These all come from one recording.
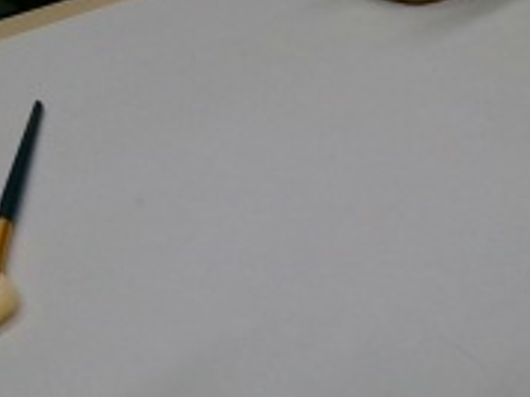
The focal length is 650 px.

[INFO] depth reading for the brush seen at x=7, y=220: 24.8 cm
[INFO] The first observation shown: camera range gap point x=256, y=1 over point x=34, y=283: 22.2 cm
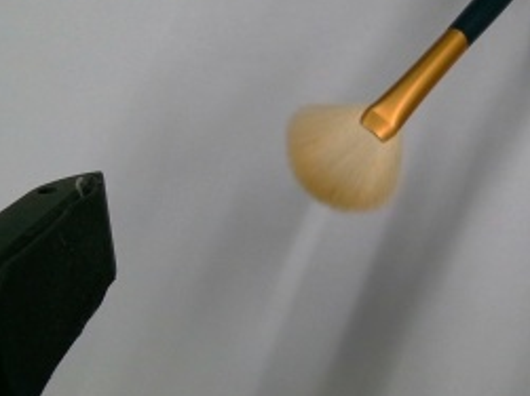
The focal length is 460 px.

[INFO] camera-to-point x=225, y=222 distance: 17.4 cm
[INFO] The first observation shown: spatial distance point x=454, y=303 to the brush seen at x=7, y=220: 16.9 cm
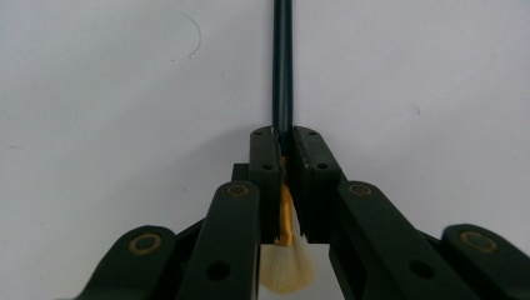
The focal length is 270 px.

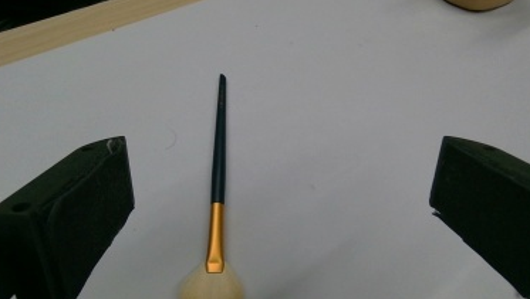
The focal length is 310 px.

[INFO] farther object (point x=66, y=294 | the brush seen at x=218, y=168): the brush seen at x=218, y=168
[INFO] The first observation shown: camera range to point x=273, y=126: 30.7 cm
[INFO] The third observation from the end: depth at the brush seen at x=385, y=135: 10.3 cm
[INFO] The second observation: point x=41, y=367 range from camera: 7.2 cm
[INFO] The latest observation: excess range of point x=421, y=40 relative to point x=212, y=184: 8.5 cm
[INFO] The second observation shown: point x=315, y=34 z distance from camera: 18.2 cm
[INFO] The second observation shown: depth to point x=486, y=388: 14.8 cm
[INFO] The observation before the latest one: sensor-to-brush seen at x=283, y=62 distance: 10.4 cm
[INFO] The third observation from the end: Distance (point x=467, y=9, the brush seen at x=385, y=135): 4.1 cm
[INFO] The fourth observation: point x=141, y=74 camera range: 24.1 cm
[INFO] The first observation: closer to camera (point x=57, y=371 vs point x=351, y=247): point x=57, y=371
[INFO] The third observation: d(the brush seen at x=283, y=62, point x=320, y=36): 2.0 cm
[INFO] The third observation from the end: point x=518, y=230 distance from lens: 15.6 cm
